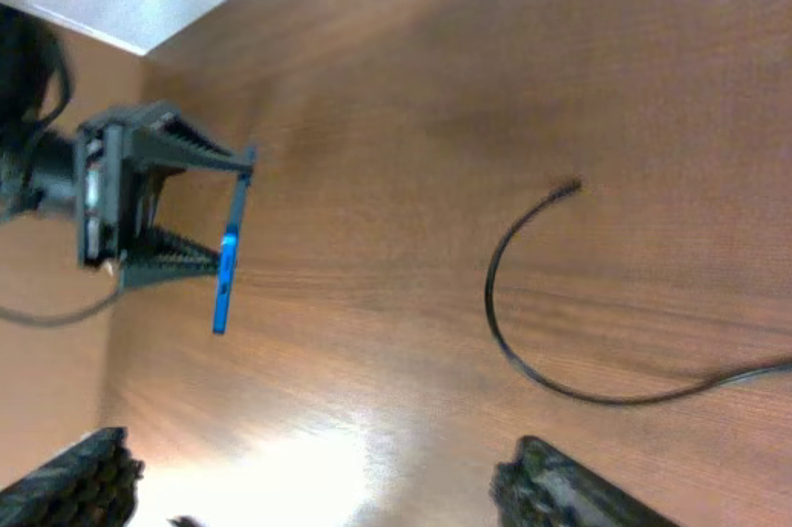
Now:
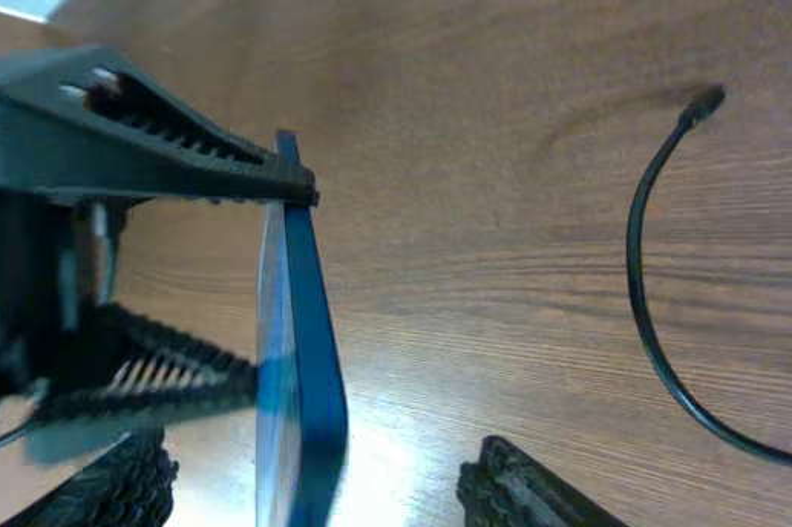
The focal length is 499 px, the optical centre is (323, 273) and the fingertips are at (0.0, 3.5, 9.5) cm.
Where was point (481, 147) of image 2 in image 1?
[445, 198]
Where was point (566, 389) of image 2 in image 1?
[477, 370]
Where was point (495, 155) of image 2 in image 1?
[453, 205]
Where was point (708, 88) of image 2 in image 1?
[570, 179]
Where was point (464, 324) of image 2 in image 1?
[418, 320]
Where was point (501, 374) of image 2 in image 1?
[437, 358]
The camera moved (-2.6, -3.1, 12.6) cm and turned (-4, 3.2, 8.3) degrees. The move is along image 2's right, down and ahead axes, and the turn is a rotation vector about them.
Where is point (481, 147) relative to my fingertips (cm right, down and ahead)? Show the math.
In image 1: (445, 198)
Lens distortion: small
Without the rotation = (445, 198) rotated by (4, -3.2, -8.3) degrees = (403, 148)
Parallax in x = 403 - 481 = -78 px
Pixels from centre = 403 - 323 = 80 px
Depth = (focal length × move right - pixels from centre × move ahead) / parallax = (499 × (-2.6) - 80 × 12.6) / (-78) = (-1297.4 - 1008) / (-78) = -2305.4 / (-78) = 29.6 cm
Right of the camera = (x - centre x) × depth / focal length = (481 - 323) × 29.6 / 499 = 9.4 cm
Down from the camera = (y - centre y) × depth / focal length = (147 - 273) × 29.6 / 499 = -7.5 cm
From the fingertips = (right, down, depth) - fingertips = (9.4, -7.5, 29.6) - (0.0, 3.5, 9.5) = (9.4, -11.0, 20.1) cm
Between the fingers? no
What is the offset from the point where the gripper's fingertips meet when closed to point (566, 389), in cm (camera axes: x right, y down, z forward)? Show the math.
In image 1: (477, 370)
Lens distortion: small
Without the rotation = (477, 370) rotated by (4, -3.2, -8.3) degrees = (455, 313)
Parallax in x = 455 - 566 = -111 px
Pixels from centre = 455 - 323 = 132 px
Depth = (focal length × move right - pixels from centre × move ahead) / parallax = (499 × (-2.6) - 132 × 12.6) / (-111) = (-1297.4 - 1663.2) / (-111) = -2960.6 / (-111) = 26.7 cm
Right of the camera = (x - centre x) × depth / focal length = (566 - 323) × 26.7 / 499 = 13.0 cm
Down from the camera = (y - centre y) × depth / focal length = (389 - 273) × 26.7 / 499 = 6.2 cm
From the fingertips = (right, down, depth) - fingertips = (13.0, 6.2, 26.7) - (0.0, 3.5, 9.5) = (13.0, 2.7, 17.2) cm
Between the fingers? no
